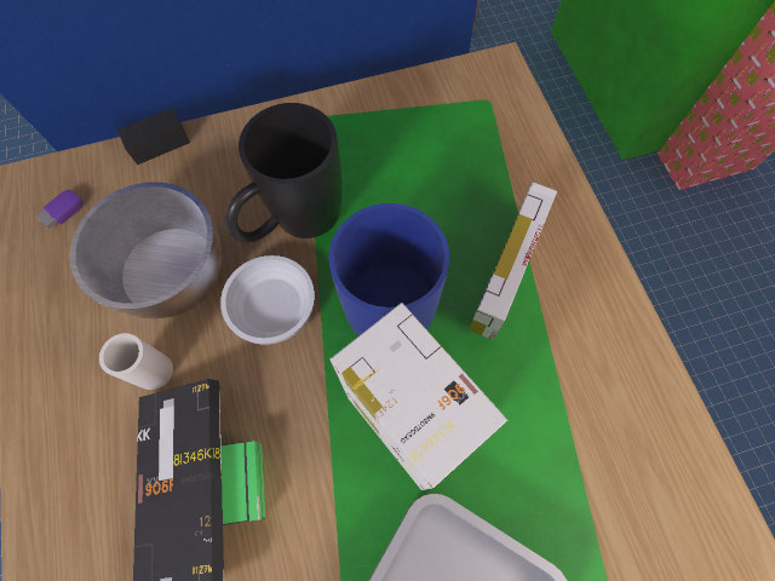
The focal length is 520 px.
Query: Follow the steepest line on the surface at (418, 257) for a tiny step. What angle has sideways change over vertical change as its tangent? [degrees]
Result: 2°
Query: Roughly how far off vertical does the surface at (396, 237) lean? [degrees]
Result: 1°
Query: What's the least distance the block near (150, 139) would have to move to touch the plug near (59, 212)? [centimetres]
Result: 6.4 cm
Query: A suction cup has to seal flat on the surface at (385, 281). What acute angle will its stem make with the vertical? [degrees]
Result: 0°
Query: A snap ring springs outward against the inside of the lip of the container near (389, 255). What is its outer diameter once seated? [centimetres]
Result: 8.3 cm
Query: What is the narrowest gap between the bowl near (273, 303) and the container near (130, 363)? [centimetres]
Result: 6.0 cm
